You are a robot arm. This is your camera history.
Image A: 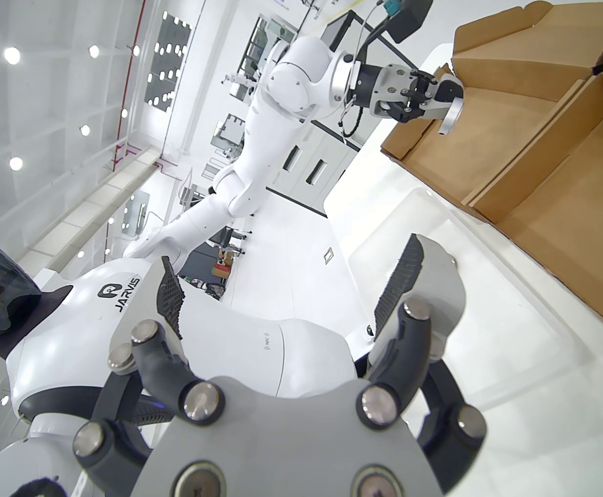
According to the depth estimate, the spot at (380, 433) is 2.2 inches from the camera.
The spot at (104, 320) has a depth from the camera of 13.0 inches.
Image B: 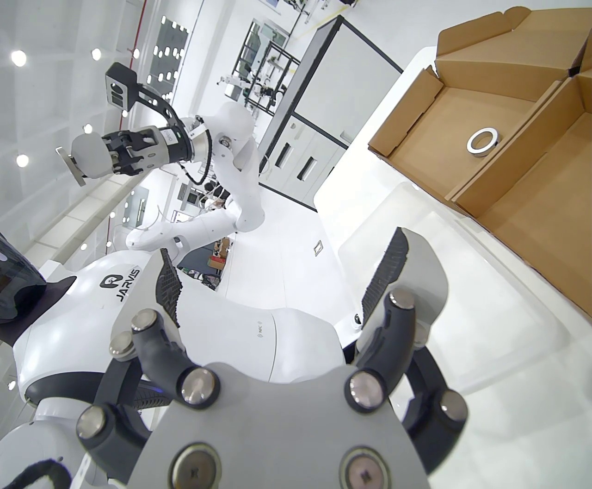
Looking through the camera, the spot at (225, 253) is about 238.0 inches away.
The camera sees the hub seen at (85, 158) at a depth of 11.3 inches.
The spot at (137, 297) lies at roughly 3.6 inches from the camera.
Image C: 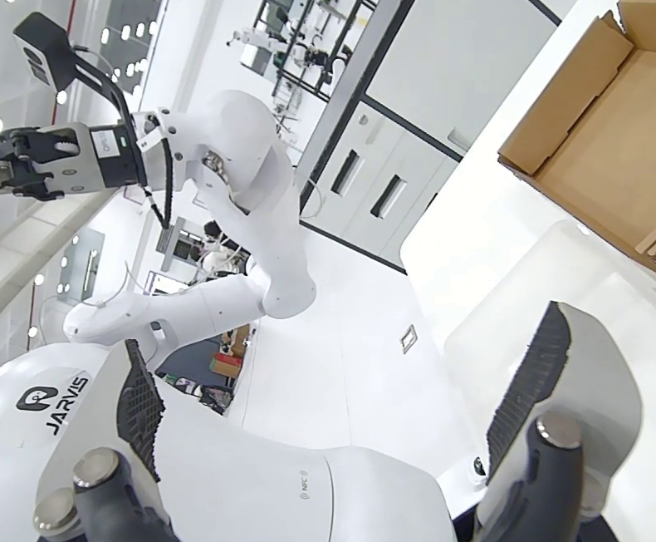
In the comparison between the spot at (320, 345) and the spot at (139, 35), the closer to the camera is the spot at (320, 345).
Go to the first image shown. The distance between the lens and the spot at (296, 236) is 130.3 inches.
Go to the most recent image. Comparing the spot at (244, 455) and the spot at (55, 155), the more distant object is the spot at (244, 455).
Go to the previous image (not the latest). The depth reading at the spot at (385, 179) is 22.8 inches.
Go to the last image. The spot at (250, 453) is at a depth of 18.8 inches.
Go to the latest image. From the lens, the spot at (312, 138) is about 46.2 inches away.
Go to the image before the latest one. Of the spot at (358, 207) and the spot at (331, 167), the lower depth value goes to the spot at (358, 207).
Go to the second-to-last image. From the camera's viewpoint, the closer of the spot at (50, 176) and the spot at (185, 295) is the spot at (185, 295).
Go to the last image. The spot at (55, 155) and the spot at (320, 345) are 134.2 inches apart.
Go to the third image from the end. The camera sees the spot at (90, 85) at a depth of 157.2 inches.
